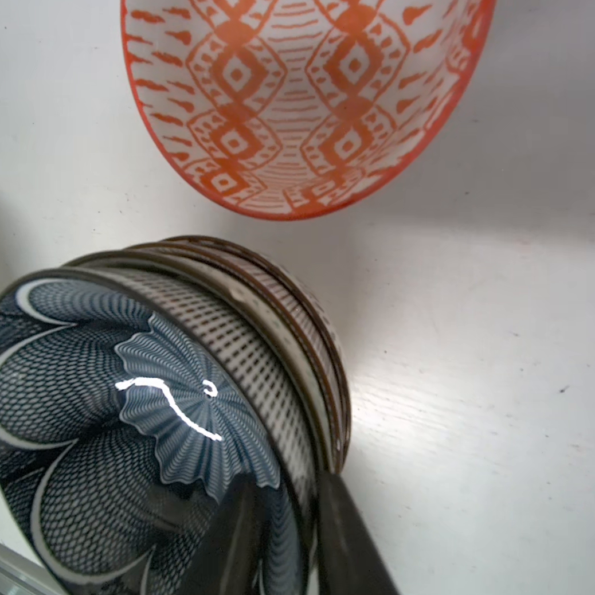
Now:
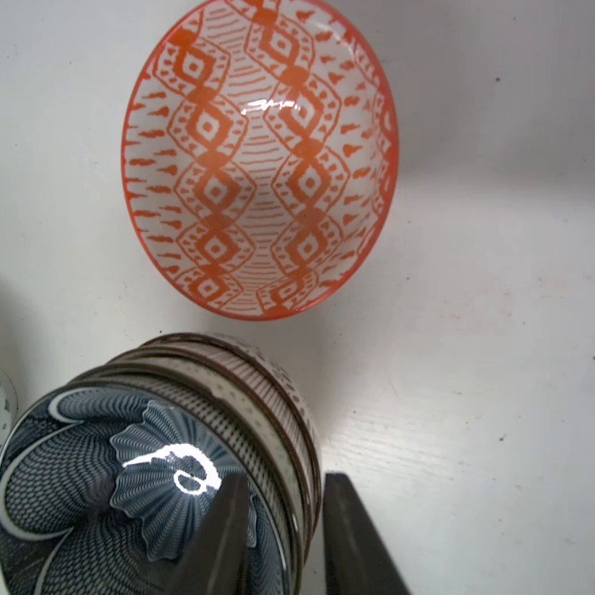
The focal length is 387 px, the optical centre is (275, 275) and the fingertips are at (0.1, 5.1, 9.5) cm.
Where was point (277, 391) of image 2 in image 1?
[304, 309]
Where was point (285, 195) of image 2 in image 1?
[322, 82]
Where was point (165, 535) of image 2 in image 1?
[181, 457]
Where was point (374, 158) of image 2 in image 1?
[451, 12]
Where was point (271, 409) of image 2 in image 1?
[300, 326]
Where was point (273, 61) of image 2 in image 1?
out of view
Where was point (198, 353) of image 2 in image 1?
[211, 253]
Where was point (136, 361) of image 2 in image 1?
[136, 252]
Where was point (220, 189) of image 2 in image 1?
[243, 72]
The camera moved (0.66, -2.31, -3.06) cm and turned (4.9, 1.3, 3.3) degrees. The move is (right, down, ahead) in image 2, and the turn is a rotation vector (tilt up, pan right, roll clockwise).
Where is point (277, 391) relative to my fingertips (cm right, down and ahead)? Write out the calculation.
Match in image 1: (304, 309)
Lens distortion: small, but non-square pixels can throw off triangulation
Depth ≈ 14.5 cm
Right of the camera ≈ 0.1 cm
Down from the camera ≈ 4.1 cm
Offset = (right, down, depth) − fingertips = (0.1, 4.1, 14.5) − (0.1, 5.1, 9.5) = (0.0, -1.0, 5.0) cm
Between the fingers? no
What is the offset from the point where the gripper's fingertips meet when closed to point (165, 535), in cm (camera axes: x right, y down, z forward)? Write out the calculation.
Match in image 1: (181, 457)
Lens distortion: small, but non-square pixels can throw off triangulation
Depth ≈ 17.4 cm
Right of the camera ≈ -5.0 cm
Down from the camera ≈ 10.9 cm
Offset = (right, down, depth) − fingertips = (-5.0, 10.9, 17.4) − (0.1, 5.1, 9.5) = (-5.1, 5.8, 7.9) cm
Between the fingers? no
